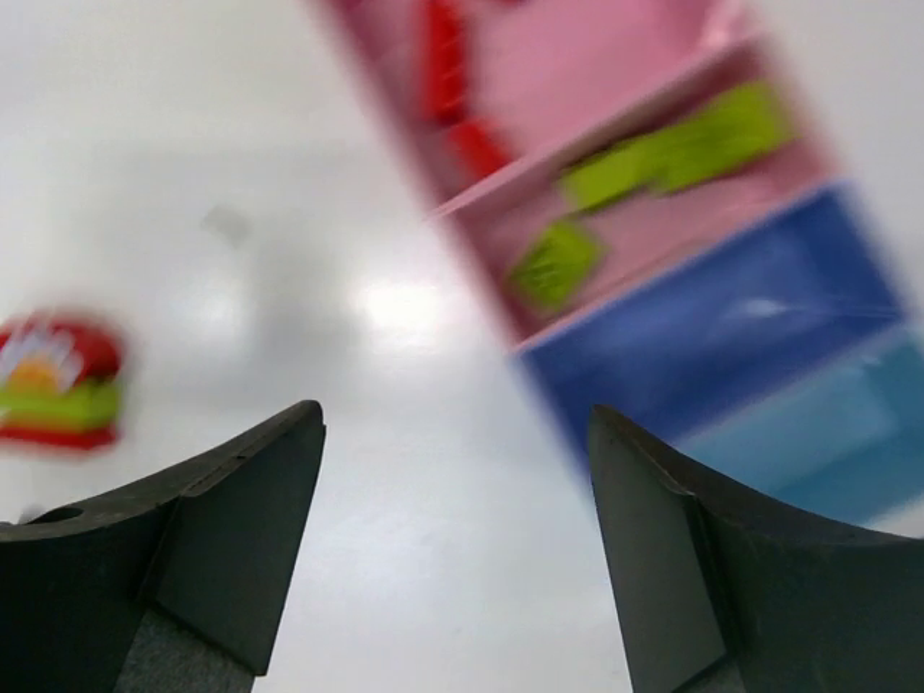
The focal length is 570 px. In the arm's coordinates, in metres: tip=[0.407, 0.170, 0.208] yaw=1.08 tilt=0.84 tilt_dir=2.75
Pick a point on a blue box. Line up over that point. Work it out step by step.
Blue box: at (722, 303)
Going straight down, the gripper lands at: (503, 364)
Offset right in the image ~ 0.124 m
Offset up in the image ~ 0.036 m
Image right, in the arm's axes = (cos(yaw), sin(yaw)) = (cos(1.08), sin(1.08)) = (0.471, 0.882)
Image up, in the arm's axes = (-sin(yaw), cos(yaw)) = (-0.882, 0.471)
Move = offset right * image right + offset up * image up = 0.124 * (0.471, 0.882) + 0.036 * (-0.882, 0.471) = (0.027, 0.126) m
New position = tip + move = (0.407, 0.170) + (0.027, 0.126) = (0.434, 0.296) m
Length of the move = sqrt(0.027**2 + 0.126**2) = 0.129 m
Lined up before the move (within 0.02 m)? 0.129 >= 0.02, so no
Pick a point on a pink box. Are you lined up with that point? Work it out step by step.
Pink box: at (578, 58)
Going straight down, the gripper lands at: (503, 364)
Offset right in the image ~ 0.042 m
Offset up in the image ~ 0.173 m
Image right, in the arm's axes = (cos(yaw), sin(yaw)) = (cos(1.08), sin(1.08)) = (0.471, 0.882)
Image up, in the arm's axes = (-sin(yaw), cos(yaw)) = (-0.882, 0.471)
Move = offset right * image right + offset up * image up = 0.042 * (0.471, 0.882) + 0.173 * (-0.882, 0.471) = (-0.133, 0.119) m
New position = tip + move = (0.407, 0.170) + (-0.133, 0.119) = (0.274, 0.289) m
Length of the move = sqrt((-0.133)**2 + 0.119**2) = 0.178 m
Lined up (within 0.02 m)? 0.178 >= 0.02, so no
